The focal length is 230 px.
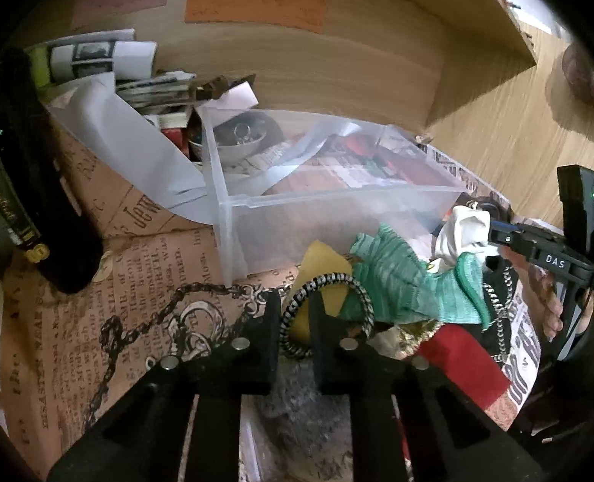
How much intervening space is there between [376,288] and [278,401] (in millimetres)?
89

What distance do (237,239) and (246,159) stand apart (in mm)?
174

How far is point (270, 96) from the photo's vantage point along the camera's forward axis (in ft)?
1.02

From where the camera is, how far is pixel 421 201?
0.18 m

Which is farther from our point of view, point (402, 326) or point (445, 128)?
point (445, 128)

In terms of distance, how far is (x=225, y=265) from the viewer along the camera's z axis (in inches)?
5.66

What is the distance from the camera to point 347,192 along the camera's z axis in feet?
0.45

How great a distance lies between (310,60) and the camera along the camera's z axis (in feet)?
0.93

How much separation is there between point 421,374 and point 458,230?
0.16m

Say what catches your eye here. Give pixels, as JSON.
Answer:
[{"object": "black-and-white braided ring", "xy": [330, 310]}]

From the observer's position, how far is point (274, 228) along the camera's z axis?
0.14m

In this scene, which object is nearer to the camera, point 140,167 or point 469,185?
point 140,167

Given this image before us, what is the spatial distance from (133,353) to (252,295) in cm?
9.6

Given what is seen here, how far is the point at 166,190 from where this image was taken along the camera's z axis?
0.666 feet

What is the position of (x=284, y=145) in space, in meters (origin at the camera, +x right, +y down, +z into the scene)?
(-0.016, -0.125, 0.288)

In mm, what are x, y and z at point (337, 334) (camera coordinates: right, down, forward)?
(16, 37, 86)

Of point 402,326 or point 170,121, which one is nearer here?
point 402,326

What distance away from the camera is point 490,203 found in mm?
350
